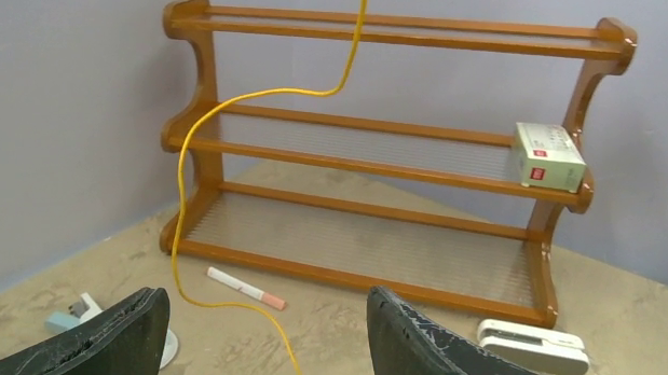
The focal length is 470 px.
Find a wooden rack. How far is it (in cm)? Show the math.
Position in the image: (424, 153)
Edges: (193, 163), (551, 236)
Size in the image = sqrt((551 - 193)^2 + (236 - 163)^2) = 365 px
Actual size: about 49.5 cm
Distance from the camera = focal length * actual size / size in the image = 470 * 49.5 / 365 = 63.7 cm
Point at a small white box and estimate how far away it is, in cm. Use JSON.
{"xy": [547, 156], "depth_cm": 47.6}
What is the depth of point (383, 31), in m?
0.490
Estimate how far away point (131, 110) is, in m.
0.640
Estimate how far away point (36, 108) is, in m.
0.542
